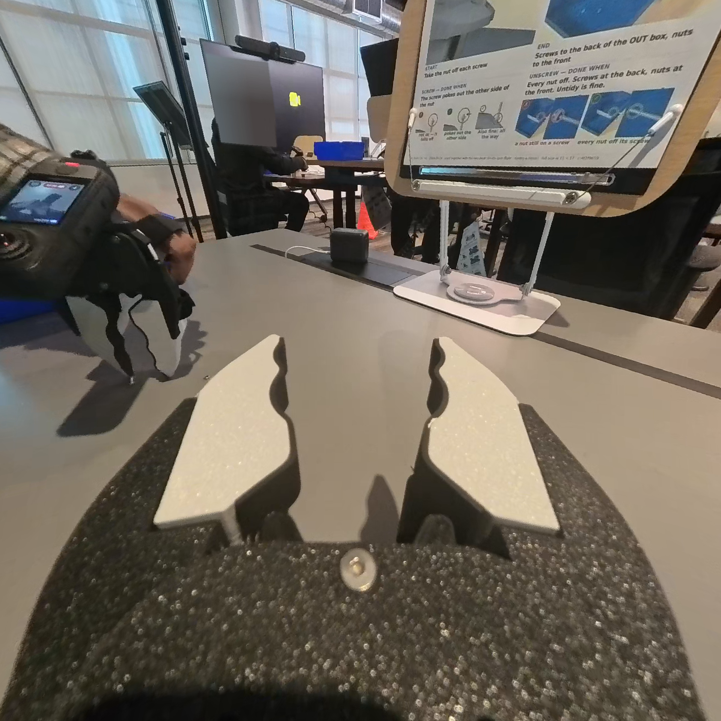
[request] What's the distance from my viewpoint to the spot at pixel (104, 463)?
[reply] about 23.2 centimeters
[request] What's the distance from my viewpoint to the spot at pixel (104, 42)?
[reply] about 351.4 centimeters
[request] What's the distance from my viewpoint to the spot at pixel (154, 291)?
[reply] about 25.8 centimeters
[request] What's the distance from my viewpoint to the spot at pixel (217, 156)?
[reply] about 217.3 centimeters
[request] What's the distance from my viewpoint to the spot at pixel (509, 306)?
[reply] about 45.5 centimeters
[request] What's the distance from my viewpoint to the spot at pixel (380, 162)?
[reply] about 178.1 centimeters
